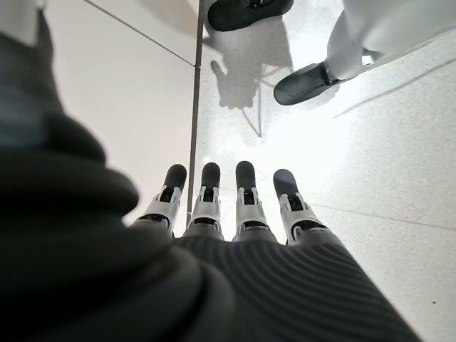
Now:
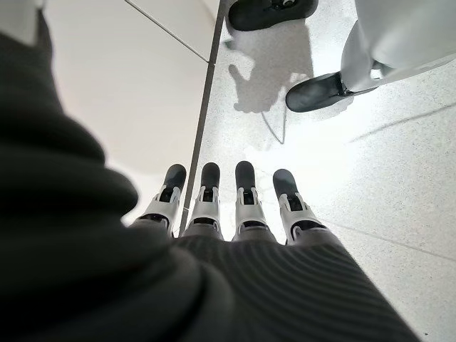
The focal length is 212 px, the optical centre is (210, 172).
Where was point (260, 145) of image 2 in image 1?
[254, 142]
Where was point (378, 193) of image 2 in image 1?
[373, 174]
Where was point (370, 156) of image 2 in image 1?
[360, 140]
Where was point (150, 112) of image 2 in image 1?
[146, 122]
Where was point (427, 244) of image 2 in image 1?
[424, 217]
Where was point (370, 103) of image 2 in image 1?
[355, 89]
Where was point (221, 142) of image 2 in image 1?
[216, 143]
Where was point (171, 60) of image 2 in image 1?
[160, 69]
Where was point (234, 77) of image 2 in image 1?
[221, 77]
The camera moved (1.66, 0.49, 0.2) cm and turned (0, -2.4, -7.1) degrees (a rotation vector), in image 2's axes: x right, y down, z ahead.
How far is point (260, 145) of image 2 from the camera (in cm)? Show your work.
Match in image 1: (254, 142)
Lens distortion: small
Without the rotation = (254, 142) rotated by (0, 2.4, 7.1) degrees = (267, 148)
Parallax in x = 267 - 260 = 7 px, too small to triangulate
Estimated depth ~ 49.0 cm
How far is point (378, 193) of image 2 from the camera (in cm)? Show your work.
Match in image 1: (373, 174)
Lens distortion: small
Without the rotation = (373, 174) rotated by (0, 2.4, 7.1) degrees = (386, 195)
Parallax in x = 386 - 378 = 8 px, too small to triangulate
Estimated depth ~ 44.7 cm
